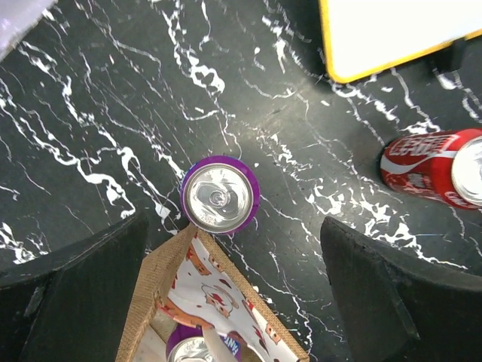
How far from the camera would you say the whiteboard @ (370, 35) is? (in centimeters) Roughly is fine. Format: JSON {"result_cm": 27}
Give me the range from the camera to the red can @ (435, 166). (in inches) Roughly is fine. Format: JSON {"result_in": 9}
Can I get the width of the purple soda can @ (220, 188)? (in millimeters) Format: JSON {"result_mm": 61}
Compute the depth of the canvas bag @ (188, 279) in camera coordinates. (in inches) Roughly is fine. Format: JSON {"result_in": 10}
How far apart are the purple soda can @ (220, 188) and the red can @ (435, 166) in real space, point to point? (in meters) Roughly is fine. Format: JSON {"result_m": 0.17}
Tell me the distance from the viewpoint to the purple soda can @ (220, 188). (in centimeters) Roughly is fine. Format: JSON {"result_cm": 23}
